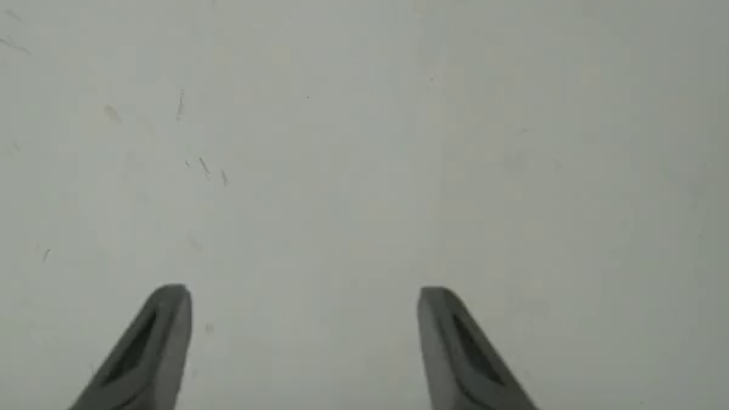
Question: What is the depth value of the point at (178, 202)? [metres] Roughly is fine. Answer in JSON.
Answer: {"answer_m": 0.54}

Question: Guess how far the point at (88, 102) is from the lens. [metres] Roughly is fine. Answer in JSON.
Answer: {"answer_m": 0.51}

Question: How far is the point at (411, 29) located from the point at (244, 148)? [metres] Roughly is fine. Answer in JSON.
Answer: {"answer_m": 0.18}

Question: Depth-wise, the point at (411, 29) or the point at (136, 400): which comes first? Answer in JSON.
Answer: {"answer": "point at (136, 400)"}

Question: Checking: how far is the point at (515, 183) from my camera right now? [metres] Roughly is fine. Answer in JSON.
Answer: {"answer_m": 0.55}

